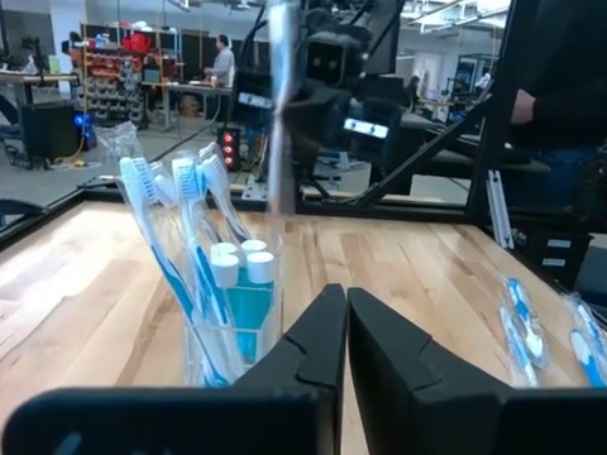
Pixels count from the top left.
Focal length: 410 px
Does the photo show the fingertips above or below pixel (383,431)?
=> Above
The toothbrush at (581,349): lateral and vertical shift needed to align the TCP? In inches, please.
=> 10.2 in to the right, then 7.5 in down
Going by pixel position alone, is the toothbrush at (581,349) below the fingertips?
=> Yes
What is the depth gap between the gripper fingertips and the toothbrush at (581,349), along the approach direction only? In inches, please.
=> Roughly 9.6 in
